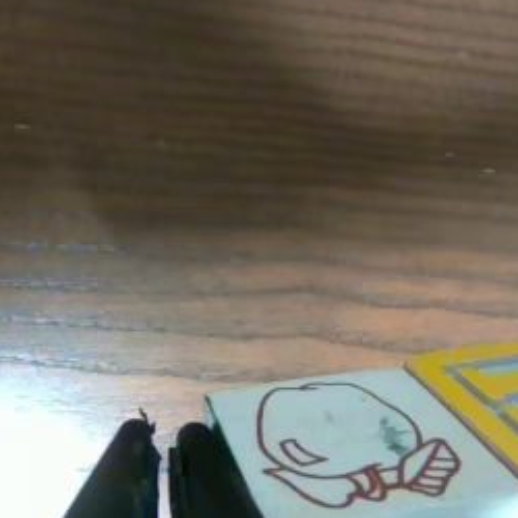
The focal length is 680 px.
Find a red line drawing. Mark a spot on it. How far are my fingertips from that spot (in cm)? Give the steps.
Where the fingertips would meet: pixel (159, 460), depth ≈ 9.5 cm
Red line drawing: pixel (344, 448), depth ≈ 8.6 cm
Forward = object depth - fingertip depth = 8.6 - 9.5 = -0.9 cm
Right of the fingertips ≈ 2.4 cm
Down from the fingertips ≈ -0.5 cm
Straight-line distance = sqrt(forward^2 + right^2 + down^2) = sqrt((-0.9)^2 + 2.4^2 + (-0.5)^2) = 2.6 cm
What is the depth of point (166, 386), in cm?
15.9
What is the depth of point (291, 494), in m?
0.079
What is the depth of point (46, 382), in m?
0.151
